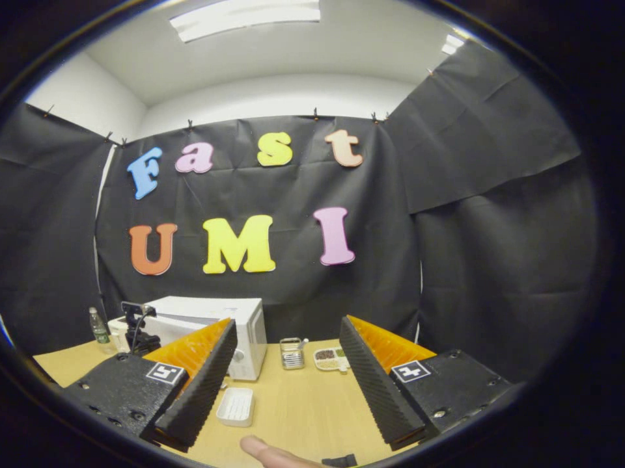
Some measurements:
**Question:** Guess how far the point at [421, 238] is from the lens. [cm]
**Answer:** 95.4 centimeters

**Question:** When you look at this photo, can you tell me which of the two, the point at [135, 143] or the point at [278, 101], is positioned farther away from the camera that took it?
**Answer:** the point at [278, 101]

**Question:** Looking from the camera, how much further away is the point at [243, 178] than the point at [309, 364]? [cm]
**Answer:** 45.3 centimeters

**Question:** How much distance lies between the point at [278, 101] and the point at [309, 364], point to point? [cm]
**Answer:** 217.1 centimeters

**Question:** Work out how far the point at [411, 317] is from the camera's viewpoint. [cm]
**Answer:** 92.9 centimeters

**Question:** I'm checking: the point at [262, 210] further than 240 centimeters from the camera? (yes/no)
**Answer:** no

**Question:** Work out how far the point at [135, 143] is from the point at [243, 178]. [cm]
**Answer:** 100.2 centimeters

**Question:** Kindly provide the distance between the point at [262, 210] and the point at [411, 317]. [cm]
**Answer:** 100.6 centimeters

